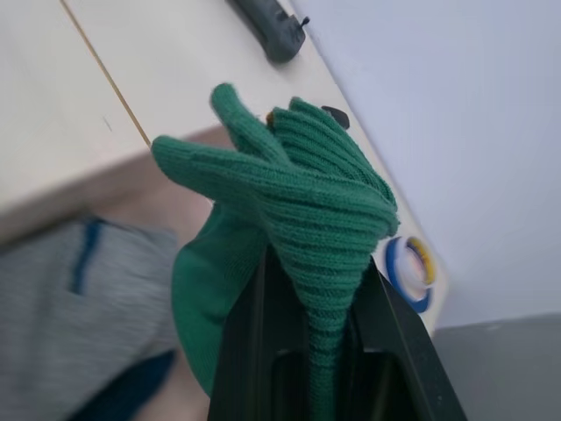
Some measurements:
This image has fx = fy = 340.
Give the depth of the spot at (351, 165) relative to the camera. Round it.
8 cm

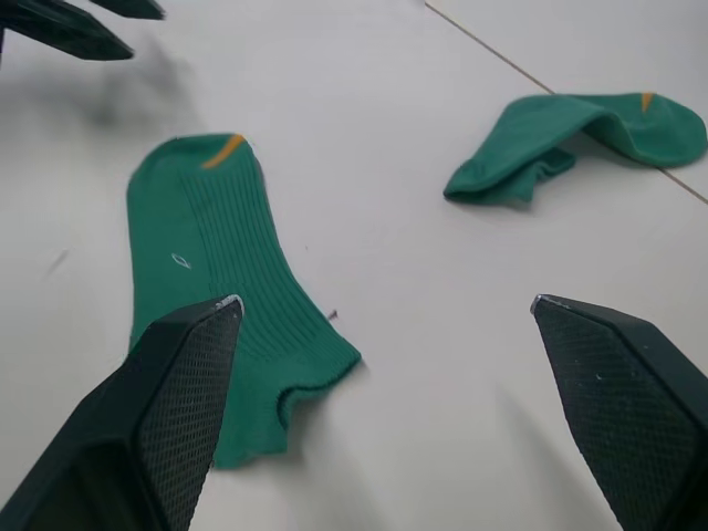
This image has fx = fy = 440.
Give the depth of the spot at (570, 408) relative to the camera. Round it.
9 cm

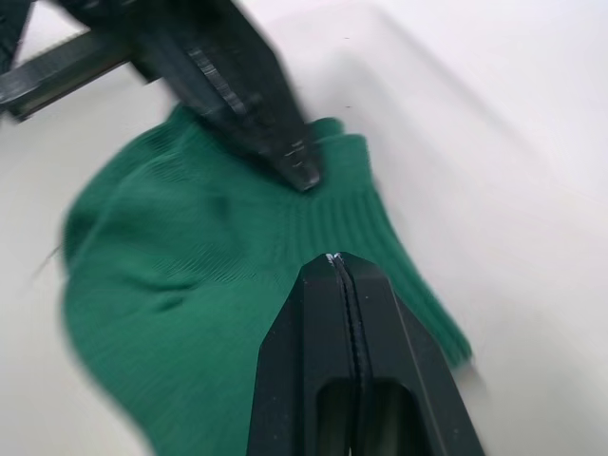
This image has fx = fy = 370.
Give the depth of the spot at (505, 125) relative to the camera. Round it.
16 cm

